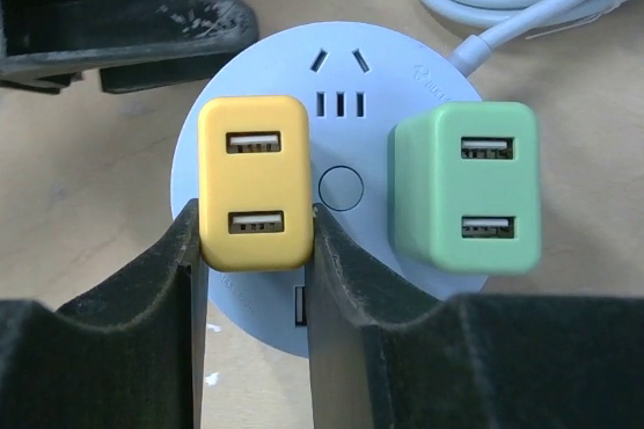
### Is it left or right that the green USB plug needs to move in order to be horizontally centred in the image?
Left.

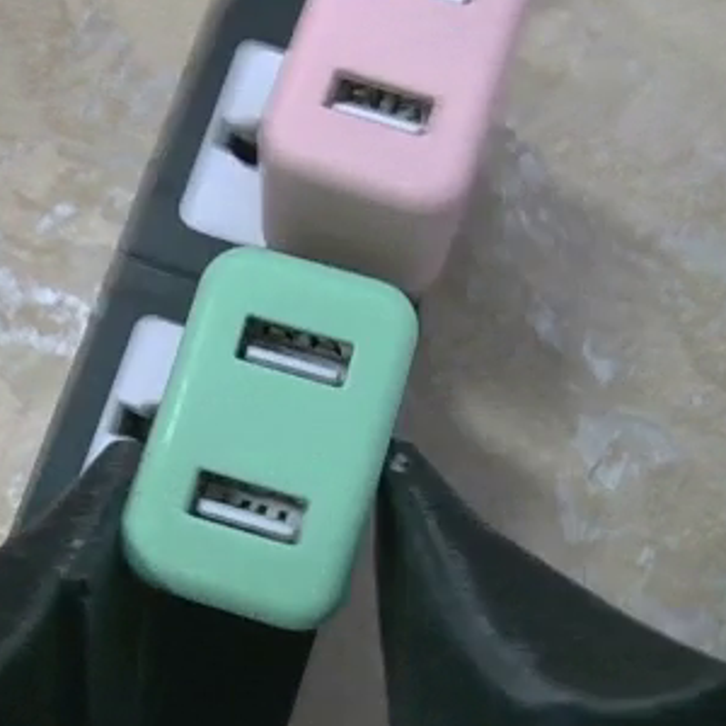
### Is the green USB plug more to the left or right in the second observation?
Left.

